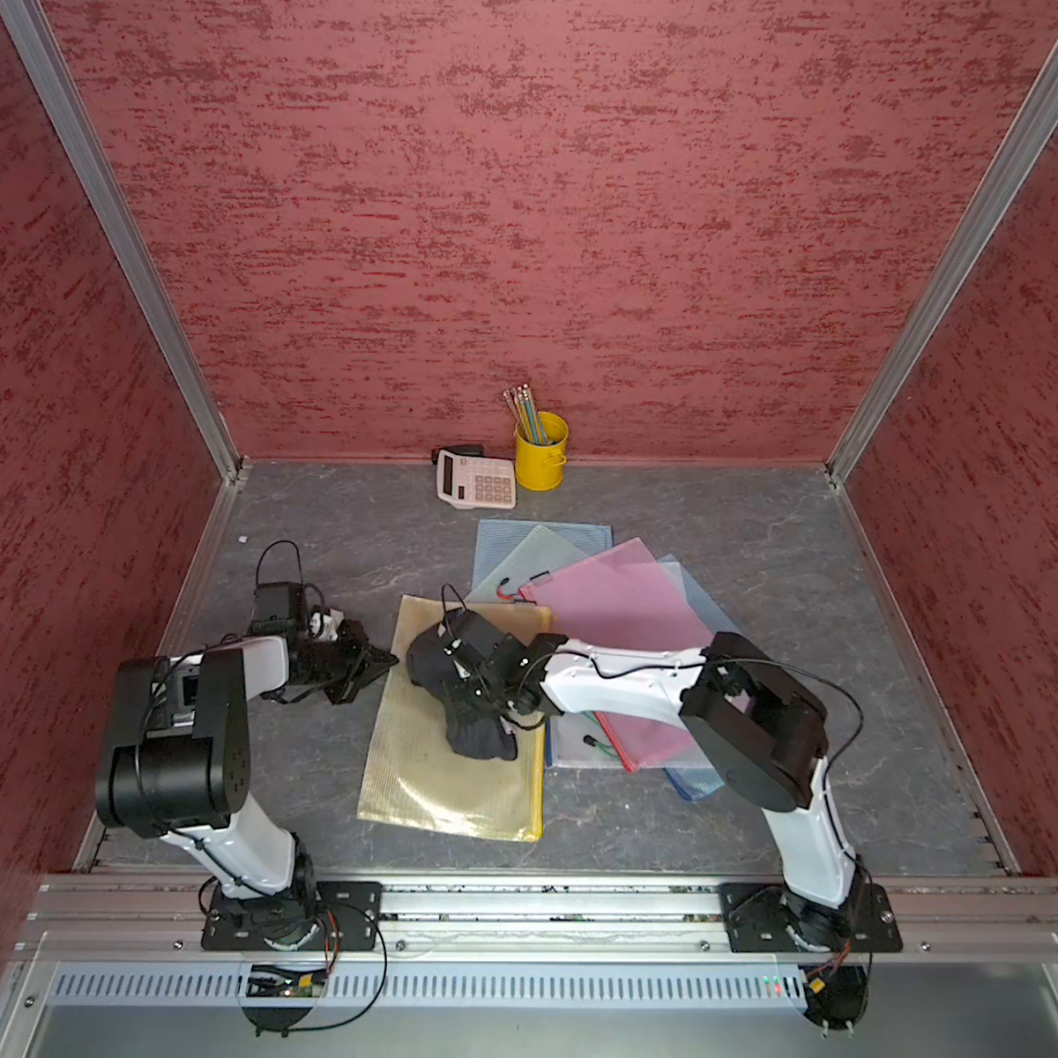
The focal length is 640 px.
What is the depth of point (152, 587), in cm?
101.1
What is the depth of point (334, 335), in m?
1.04
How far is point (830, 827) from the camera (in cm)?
58.7
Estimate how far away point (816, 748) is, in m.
0.55
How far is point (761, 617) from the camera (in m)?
1.03
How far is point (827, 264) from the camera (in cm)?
94.7
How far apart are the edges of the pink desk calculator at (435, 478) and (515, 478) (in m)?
0.15
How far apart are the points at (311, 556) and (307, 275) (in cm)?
45.1
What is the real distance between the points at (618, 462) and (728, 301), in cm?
37.4
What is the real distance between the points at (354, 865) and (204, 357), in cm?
82.8
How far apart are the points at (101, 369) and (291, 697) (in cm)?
52.3
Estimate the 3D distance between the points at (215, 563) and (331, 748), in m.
0.41
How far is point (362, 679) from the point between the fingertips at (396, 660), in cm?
8.3
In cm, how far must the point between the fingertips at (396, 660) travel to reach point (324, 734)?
14.1
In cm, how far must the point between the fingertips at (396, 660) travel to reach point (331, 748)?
14.6
